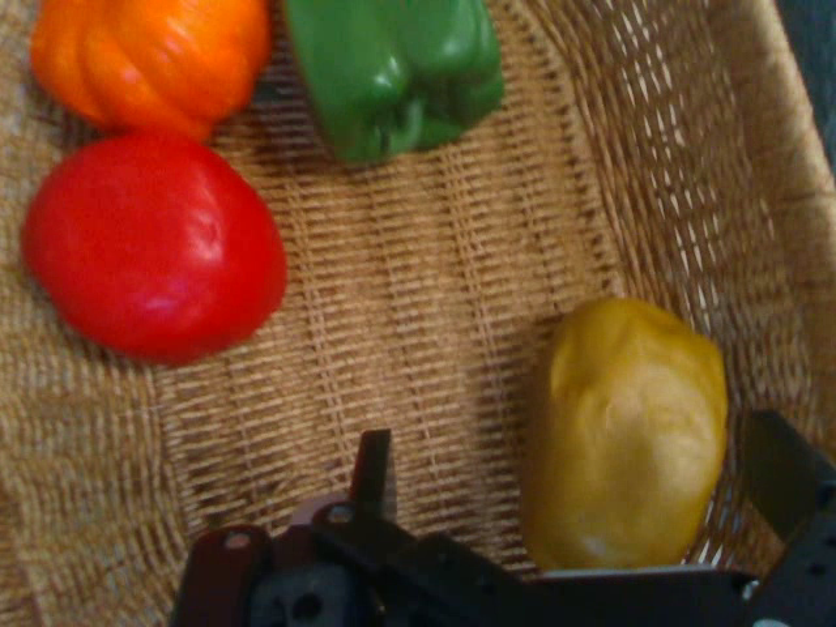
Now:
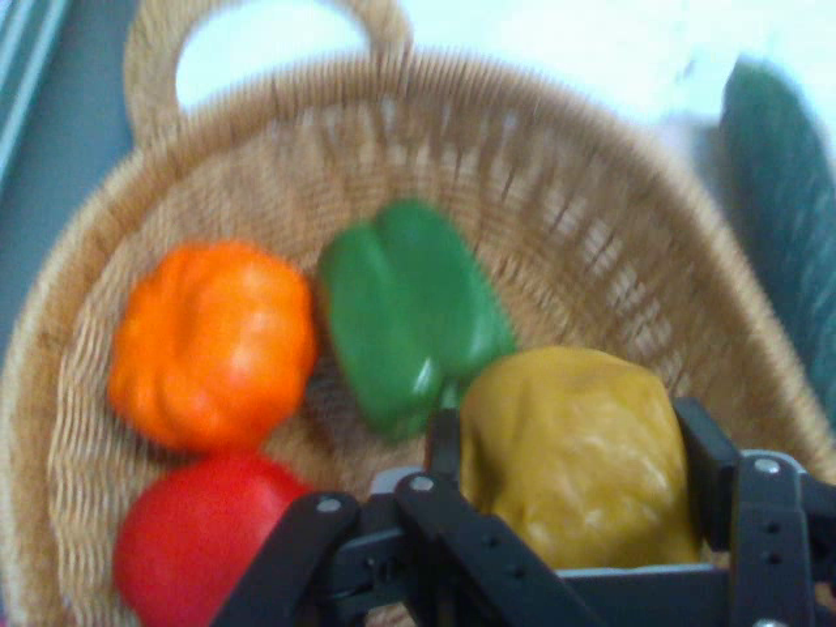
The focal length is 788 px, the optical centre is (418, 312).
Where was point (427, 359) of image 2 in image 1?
[393, 48]
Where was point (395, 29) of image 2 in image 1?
out of view
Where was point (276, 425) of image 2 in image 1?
[217, 116]
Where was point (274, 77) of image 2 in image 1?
out of view
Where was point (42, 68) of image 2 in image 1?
out of view
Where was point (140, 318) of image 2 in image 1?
out of view
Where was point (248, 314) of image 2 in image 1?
out of view
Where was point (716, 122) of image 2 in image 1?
out of view
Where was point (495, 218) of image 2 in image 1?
out of view
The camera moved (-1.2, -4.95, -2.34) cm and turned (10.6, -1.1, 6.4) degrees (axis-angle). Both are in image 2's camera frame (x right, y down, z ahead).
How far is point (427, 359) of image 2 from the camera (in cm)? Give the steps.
In image 1: (393, 48)
Lens distortion: small
Corrected for the turn = (393, 48) rotated by (-10.6, 1.1, -6.4) degrees = (389, 206)
Disparity in y = 206 - 359 = -153 px
Pixels from centre = 206 - 312 = -106 px
Depth = (focal length × move down - pixels from centre × move ahead) / disparity = (788 × (-4.95) - (-106) × (-2.34)) / (-153) = (-3900.6 - 248.04) / (-153) = -4148.64 / (-153) = 27.1 cm
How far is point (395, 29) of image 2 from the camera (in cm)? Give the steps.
In image 1: out of view, so can't triangulate
Depth by eye ≈ 37.1 cm
